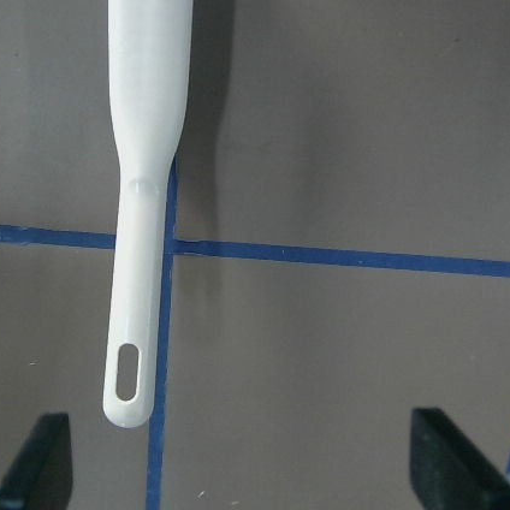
Could you tell me the side and height adjustment to line the gripper up with the point at (152, 113)? Give it in inches. Use signs: + is right and up. [-1, 4]
How far past the fingertips, in the pointing direction, is the point at (152, 113)? Give it in inches. 4
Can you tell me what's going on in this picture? A white object with a long handle, partly out of view, lies on a grey surface marked with crossing blue tape lines, with two dark gripper fingers at the bottom corners.
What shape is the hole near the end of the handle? The hole is a long, narrow oval.
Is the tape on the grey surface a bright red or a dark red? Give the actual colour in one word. Blue
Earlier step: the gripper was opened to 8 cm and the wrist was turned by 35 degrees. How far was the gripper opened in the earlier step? 8 cm
